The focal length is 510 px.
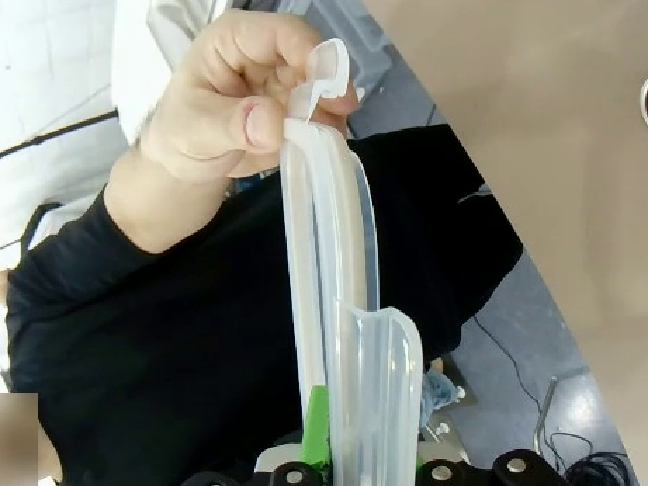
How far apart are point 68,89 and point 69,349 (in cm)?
222.5

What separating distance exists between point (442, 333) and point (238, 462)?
0.346m

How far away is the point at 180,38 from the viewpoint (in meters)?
1.080

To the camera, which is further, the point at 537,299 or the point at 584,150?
the point at 537,299

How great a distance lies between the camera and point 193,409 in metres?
0.561

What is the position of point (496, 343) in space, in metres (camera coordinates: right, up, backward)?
(0.688, -0.394, -1.920)

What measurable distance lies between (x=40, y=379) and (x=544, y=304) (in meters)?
1.571

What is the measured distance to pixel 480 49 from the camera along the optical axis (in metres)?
0.490

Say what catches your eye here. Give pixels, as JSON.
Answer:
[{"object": "clear plastic lid", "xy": [332, 287]}]

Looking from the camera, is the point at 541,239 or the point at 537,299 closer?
the point at 541,239

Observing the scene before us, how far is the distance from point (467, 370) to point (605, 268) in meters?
1.790

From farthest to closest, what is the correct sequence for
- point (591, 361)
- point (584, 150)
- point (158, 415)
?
point (158, 415) → point (591, 361) → point (584, 150)

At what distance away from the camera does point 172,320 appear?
581mm

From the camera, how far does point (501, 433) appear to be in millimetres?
2094

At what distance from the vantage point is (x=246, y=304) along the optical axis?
0.610m

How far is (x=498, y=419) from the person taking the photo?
6.801 ft

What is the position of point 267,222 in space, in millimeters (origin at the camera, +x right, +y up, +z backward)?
(-72, 27, -652)

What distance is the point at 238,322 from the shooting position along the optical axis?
1.971 ft
